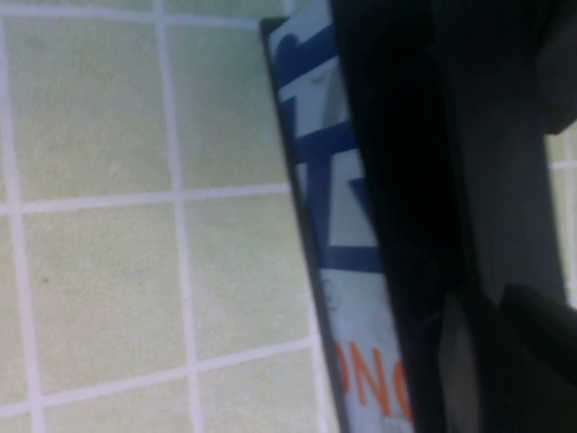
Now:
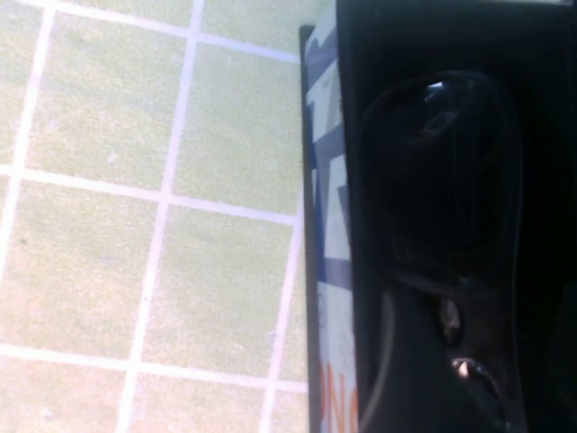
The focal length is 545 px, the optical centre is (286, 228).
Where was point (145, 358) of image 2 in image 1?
[201, 357]
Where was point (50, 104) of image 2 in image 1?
[28, 124]
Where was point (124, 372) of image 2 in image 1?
[185, 377]
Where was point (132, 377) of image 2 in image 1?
[194, 379]
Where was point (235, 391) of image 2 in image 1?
[286, 358]
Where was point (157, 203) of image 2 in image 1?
[171, 203]
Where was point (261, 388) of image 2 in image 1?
[307, 347]
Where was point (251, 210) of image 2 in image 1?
[259, 187]
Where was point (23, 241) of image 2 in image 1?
[45, 280]
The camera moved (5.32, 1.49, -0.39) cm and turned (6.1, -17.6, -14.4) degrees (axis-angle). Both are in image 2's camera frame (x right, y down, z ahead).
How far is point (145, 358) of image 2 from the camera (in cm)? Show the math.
Same point in image 1: (201, 357)
Lens distortion: small
Corrected for the turn = (201, 357) rotated by (-6.1, 17.6, 14.4) degrees = (330, 414)
Disparity in x = 330 - 145 = 185 px
Pixels from centre = 330 - 286 = 44 px
Depth = (focal length · move right - pixels from centre · move ahead) / disparity = (545 · 5.32 - 44 · (-0.39)) / 185 = (2899.4 - (-17.16)) / 185 = 2916.56 / 185 = 15.8 cm
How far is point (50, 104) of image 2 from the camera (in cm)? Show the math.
Same point in image 1: (28, 124)
Lens distortion: small
Corrected for the turn = (28, 124) rotated by (-6.1, 17.6, 14.4) degrees = (236, 154)
Disparity in x = 236 - 50 = 186 px
Pixels from centre = 236 - 286 = -50 px
Depth = (focal length · move right - pixels from centre · move ahead) / disparity = (545 · 5.32 - (-50) · (-0.39)) / 186 = (2899.4 - 19.5) / 186 = 2879.9 / 186 = 15.5 cm
